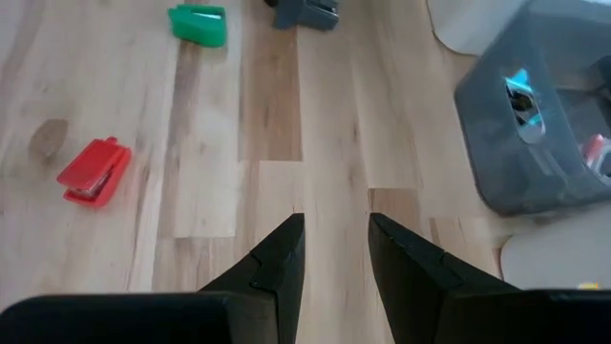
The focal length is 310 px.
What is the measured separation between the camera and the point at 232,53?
22.8 centimetres

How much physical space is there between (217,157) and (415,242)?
0.492 feet

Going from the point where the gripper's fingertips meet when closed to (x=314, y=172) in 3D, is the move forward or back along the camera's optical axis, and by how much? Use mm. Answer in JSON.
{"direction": "forward", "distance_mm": 100}

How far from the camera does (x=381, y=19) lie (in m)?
0.28

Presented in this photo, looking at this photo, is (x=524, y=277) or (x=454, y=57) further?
(x=454, y=57)

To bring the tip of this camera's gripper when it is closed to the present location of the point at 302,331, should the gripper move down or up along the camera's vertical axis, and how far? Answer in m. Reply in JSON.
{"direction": "down", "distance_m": 0.071}

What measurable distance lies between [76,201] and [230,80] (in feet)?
0.39

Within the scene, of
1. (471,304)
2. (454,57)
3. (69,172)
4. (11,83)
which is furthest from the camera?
(454,57)

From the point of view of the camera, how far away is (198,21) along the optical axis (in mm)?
212

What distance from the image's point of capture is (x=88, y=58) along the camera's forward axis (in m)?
0.20

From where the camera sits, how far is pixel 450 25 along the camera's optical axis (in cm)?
26.4

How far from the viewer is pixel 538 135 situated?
0.18 metres

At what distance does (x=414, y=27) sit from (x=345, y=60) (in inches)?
3.38

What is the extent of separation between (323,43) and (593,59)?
25.7cm

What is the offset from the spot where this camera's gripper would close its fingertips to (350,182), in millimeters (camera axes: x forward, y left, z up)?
(103, -16, 11)

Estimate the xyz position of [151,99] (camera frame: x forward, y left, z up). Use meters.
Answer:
(0.202, 0.106, 0.048)

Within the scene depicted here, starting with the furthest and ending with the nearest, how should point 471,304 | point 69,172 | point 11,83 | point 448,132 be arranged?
point 448,132 → point 11,83 → point 69,172 → point 471,304

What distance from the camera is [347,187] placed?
0.692 feet

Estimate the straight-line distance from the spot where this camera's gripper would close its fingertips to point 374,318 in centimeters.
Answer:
10.6

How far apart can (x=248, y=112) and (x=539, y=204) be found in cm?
20.0

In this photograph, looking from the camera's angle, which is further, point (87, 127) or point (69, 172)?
point (87, 127)

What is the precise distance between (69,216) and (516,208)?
0.921 feet

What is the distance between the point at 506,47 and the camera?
0.20 meters

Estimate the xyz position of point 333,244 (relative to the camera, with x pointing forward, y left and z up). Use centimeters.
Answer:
(19.6, -1.4, -4.5)

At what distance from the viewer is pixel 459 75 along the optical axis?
10.69 inches

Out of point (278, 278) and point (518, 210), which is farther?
point (518, 210)

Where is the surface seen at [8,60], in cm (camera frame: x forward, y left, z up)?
(19.0, 18.9, 7.0)
